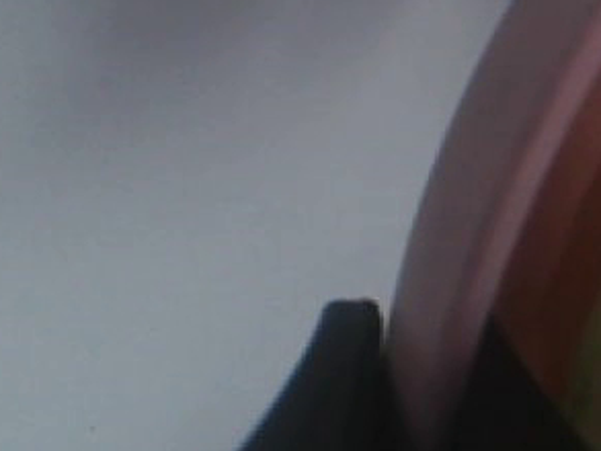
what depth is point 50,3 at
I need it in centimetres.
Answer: Close to 20.8 centimetres.
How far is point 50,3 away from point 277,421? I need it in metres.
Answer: I get 0.140 metres.
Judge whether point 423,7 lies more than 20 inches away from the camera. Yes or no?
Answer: no
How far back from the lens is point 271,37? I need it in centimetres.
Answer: 23.1 centimetres.
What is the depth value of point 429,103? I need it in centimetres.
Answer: Estimated at 25.5 centimetres.
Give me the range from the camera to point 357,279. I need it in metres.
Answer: Somewhere near 0.265 metres.
